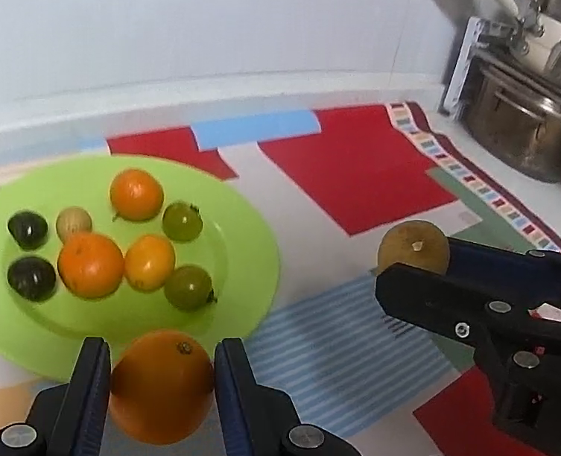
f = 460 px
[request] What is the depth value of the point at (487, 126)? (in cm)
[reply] About 60.6 centimetres from the camera.
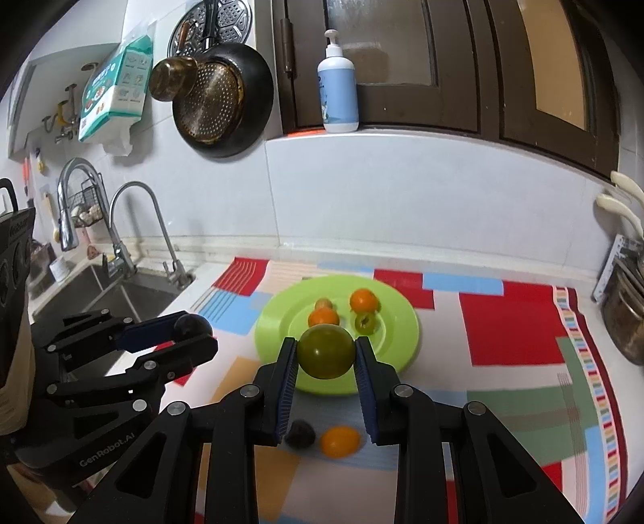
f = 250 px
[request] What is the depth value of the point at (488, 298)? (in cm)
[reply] About 35.3 centimetres from the camera.
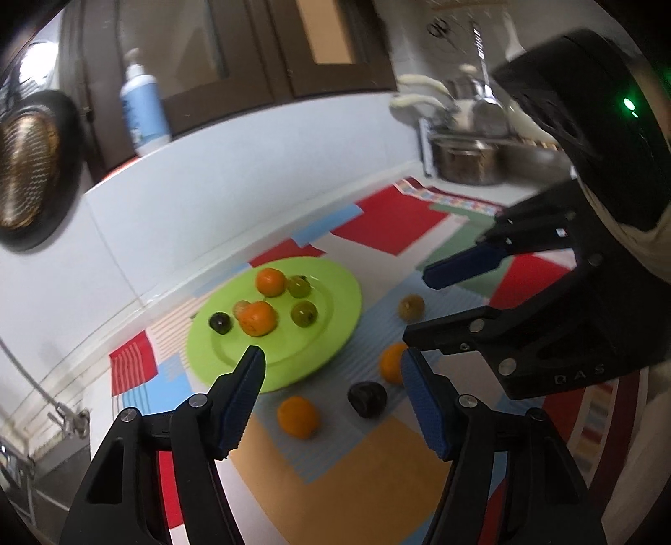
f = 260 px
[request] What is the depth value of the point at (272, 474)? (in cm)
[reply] About 15.5 centimetres from the camera.
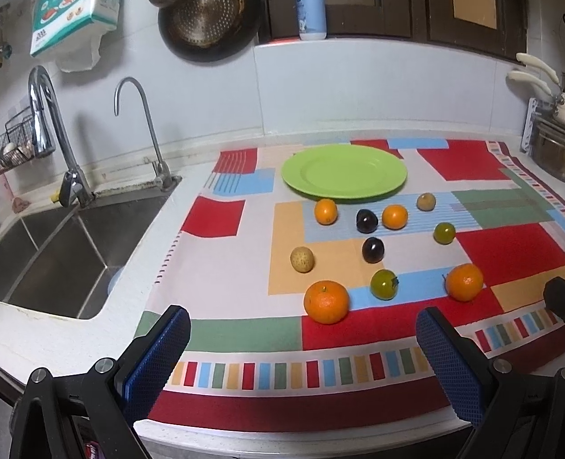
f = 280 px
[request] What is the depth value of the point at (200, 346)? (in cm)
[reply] About 23.3 centimetres from the camera.
